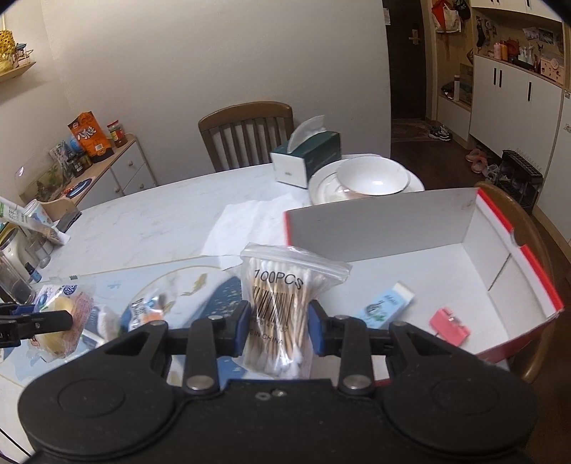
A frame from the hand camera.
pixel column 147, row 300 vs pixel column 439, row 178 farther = pixel column 439, row 178
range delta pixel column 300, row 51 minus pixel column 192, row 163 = -36 centimeters
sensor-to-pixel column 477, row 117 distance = 169 centimeters
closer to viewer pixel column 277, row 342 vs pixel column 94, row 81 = pixel column 277, row 342
